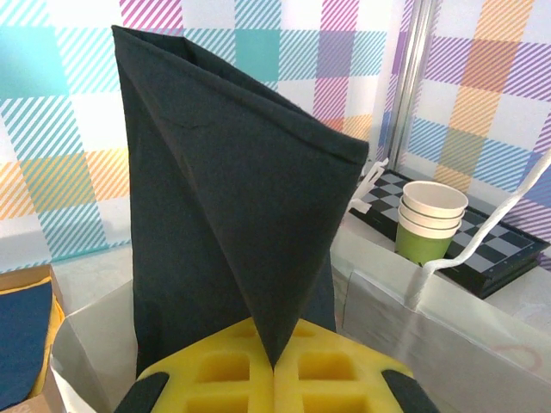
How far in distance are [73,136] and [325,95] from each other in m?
0.48

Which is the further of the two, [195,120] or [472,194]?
[472,194]

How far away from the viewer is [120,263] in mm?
552

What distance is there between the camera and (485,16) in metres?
0.63

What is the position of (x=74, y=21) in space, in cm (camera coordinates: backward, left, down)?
(-45.2, 26.5, -25.2)

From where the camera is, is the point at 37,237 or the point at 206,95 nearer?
the point at 206,95

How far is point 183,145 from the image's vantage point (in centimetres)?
7.3

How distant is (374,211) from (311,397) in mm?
628

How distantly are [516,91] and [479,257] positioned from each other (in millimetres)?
331

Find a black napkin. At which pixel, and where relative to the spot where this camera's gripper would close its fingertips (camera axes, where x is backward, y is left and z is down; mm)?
[232, 215], offset (24, 9, -34)

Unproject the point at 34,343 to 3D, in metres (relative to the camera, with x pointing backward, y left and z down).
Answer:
(-0.377, 0.265, 0.153)

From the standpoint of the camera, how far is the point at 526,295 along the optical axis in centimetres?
51.7

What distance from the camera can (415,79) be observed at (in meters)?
0.77

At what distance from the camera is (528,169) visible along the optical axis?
2.058 feet

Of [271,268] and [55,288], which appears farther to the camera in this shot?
[55,288]

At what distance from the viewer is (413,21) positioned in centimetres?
72.8

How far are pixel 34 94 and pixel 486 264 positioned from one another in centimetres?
70.6

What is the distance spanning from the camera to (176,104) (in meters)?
0.07
